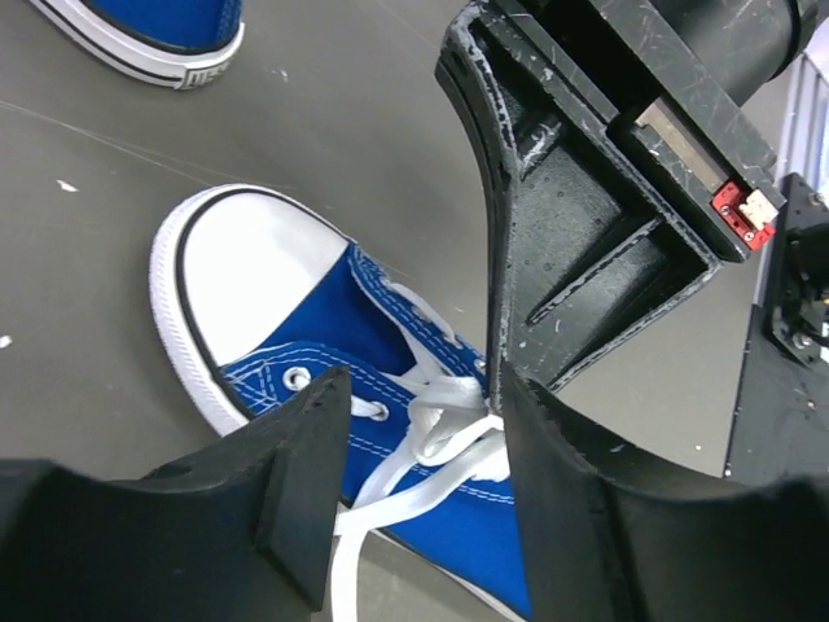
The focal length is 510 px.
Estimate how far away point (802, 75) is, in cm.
58.6
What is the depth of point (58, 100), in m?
0.198
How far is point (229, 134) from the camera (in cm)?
23.0
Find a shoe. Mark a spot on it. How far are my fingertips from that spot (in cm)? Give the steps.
Where the fingertips would meet: at (424, 377), depth: about 14.9 cm
Shoe: at (266, 298), depth: about 18.0 cm
Forward = object depth - fingertip depth = 18.0 - 14.9 = 3.1 cm
Right of the fingertips: about -5.6 cm
Down from the fingertips: about -2.4 cm
Total distance = sqrt(forward^2 + right^2 + down^2) = sqrt(3.1^2 + (-5.6)^2 + (-2.4)^2) = 6.8 cm
